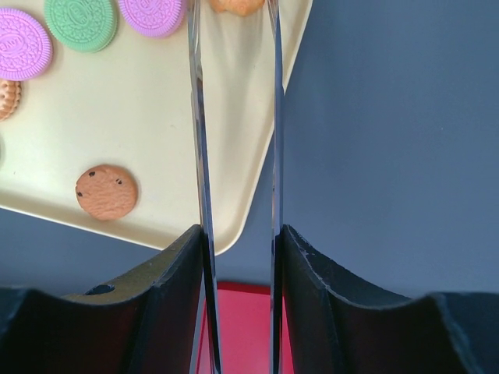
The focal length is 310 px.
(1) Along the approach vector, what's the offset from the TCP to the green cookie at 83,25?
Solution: 12.5 centimetres
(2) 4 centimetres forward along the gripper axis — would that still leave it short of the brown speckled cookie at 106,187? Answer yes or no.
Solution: Yes
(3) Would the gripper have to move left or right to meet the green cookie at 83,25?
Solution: Left
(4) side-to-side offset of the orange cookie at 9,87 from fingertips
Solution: Left by 15.4 centimetres
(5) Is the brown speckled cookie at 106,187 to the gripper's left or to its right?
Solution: Left
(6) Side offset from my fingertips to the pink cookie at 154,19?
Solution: Left by 5.6 centimetres
